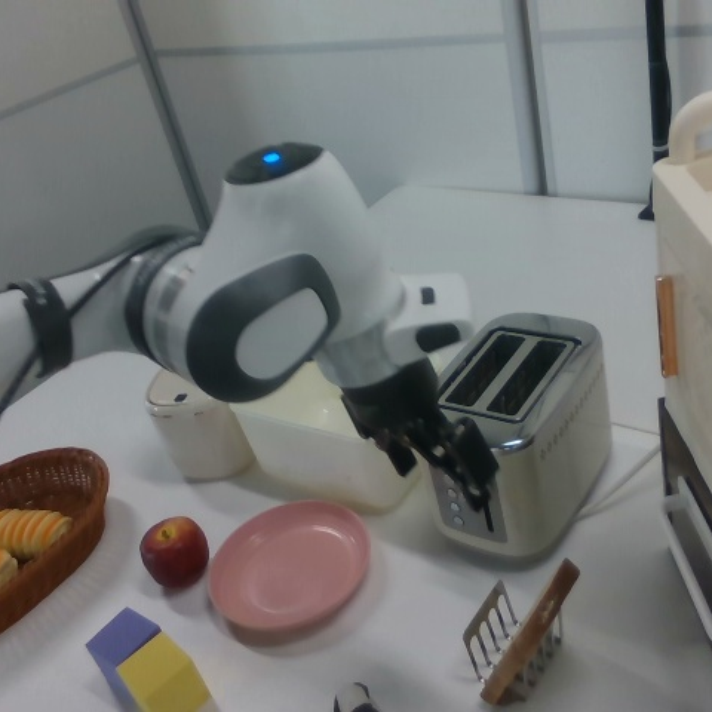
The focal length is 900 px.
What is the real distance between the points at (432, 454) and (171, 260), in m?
0.265
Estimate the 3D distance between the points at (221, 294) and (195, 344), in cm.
3.6
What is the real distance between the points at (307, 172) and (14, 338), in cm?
22.2
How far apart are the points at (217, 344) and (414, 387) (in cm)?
18.8
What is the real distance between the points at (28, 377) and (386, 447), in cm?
32.7
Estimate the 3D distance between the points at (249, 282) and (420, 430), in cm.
22.1
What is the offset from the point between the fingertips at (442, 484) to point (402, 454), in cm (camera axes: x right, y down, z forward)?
-3.5, -2.4, 2.1
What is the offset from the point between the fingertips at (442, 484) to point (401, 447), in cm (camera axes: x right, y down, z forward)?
-3.7, -3.2, 1.7
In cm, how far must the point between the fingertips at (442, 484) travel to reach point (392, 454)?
5.3
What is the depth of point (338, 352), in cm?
65.5
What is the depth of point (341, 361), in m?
0.661
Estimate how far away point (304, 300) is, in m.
0.585
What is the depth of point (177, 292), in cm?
58.6
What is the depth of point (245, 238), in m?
0.578
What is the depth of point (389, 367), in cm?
66.8
